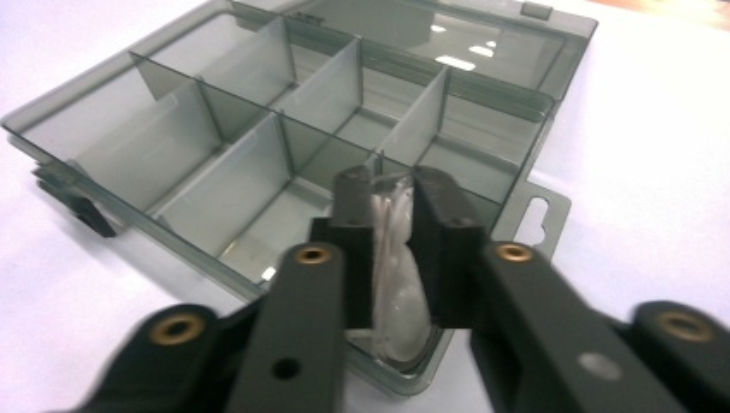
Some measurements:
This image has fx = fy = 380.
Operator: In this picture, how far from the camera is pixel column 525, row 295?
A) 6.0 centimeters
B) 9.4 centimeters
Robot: A
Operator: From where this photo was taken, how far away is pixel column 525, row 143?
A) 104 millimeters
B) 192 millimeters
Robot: B
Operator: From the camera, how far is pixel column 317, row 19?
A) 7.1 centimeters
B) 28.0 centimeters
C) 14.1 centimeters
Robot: B
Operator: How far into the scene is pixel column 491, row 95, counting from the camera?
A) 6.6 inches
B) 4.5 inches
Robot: A
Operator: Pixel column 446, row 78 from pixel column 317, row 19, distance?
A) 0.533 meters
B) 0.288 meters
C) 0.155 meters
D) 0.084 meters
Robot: C
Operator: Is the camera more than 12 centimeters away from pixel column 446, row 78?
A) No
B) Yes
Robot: B
